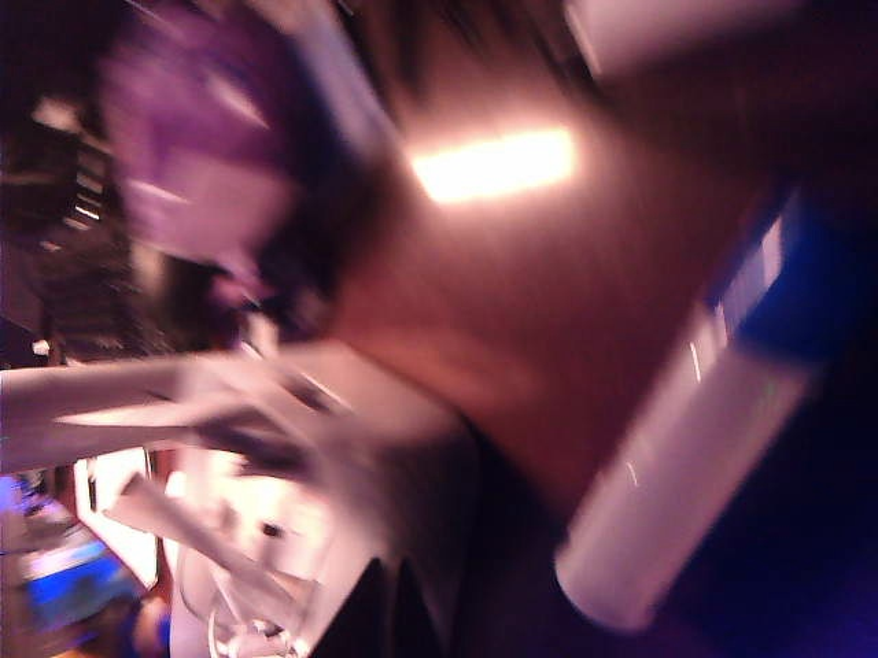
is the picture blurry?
yes, a lot of it is smeared by motion.
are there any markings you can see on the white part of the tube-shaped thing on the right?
no clear print shows on it, just plain white with a few thin shiny streaks.
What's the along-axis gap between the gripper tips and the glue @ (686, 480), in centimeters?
7.3
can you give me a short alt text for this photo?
a blurry, tilted view of a dim room with a bright light, a purple shape and a white tube with a blue end.
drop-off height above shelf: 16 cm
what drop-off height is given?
the drop-off height is 16 cm above the shelf.
